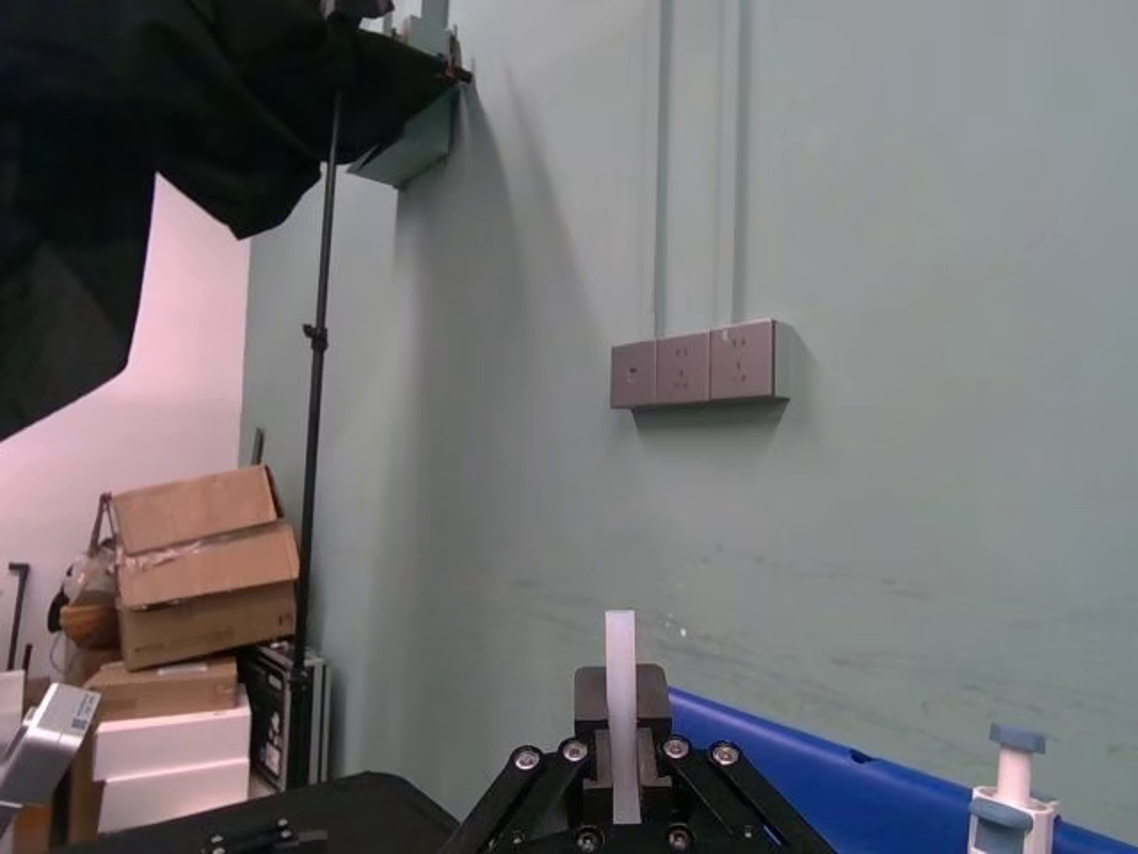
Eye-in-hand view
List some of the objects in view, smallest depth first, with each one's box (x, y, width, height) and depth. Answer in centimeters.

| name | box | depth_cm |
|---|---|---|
| white plastic device | [967, 724, 91, 130] | 24.8 |
| blue plastic bin | [672, 689, 466, 165] | 31.4 |
| wall power socket | [610, 318, 179, 91] | 79.5 |
| black fabric softbox | [0, 0, 452, 439] | 108.1 |
| white box | [98, 758, 151, 75] | 151.4 |
| white box | [92, 687, 159, 94] | 156.5 |
| brown cardboard box | [85, 657, 151, 65] | 165.4 |
| brown cardboard box | [119, 582, 176, 89] | 172.0 |
| brown cardboard box | [107, 466, 192, 142] | 175.6 |

